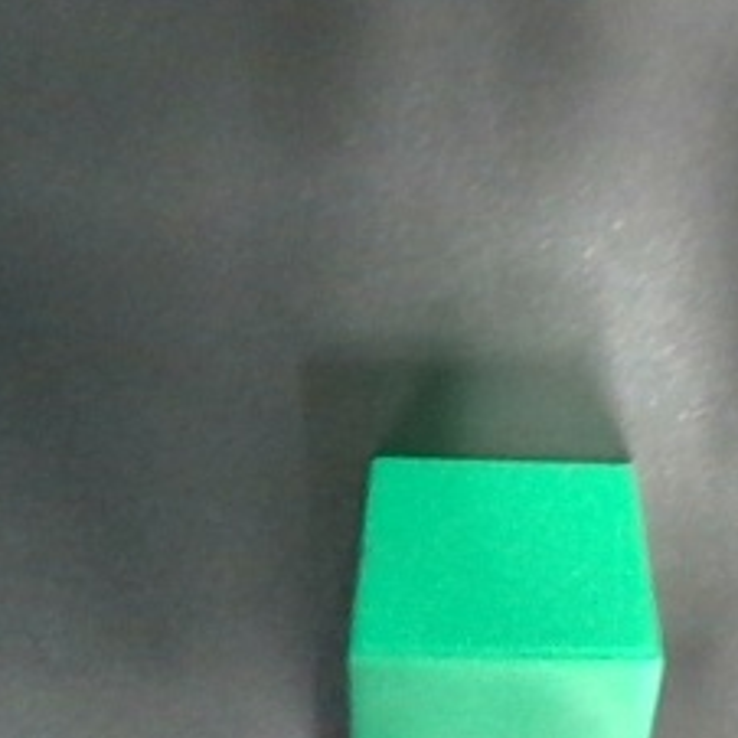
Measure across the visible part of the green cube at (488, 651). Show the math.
True size ≈ 3.3 cm
Endpoints: (351, 651), (661, 651)
Apparent size = 661 - 351 = 310 px
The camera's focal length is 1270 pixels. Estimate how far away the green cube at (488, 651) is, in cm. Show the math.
Distance from the camera = focal length × true size / apparent size = 1270 × 3.3 / 310 = 13.5 cm
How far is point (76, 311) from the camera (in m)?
0.149
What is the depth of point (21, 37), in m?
0.129
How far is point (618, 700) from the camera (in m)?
0.136
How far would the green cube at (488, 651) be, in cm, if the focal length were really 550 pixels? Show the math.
Distance from the camera = focal length × true size / apparent size = 550 × 3.3 / 310 = 5.9 cm
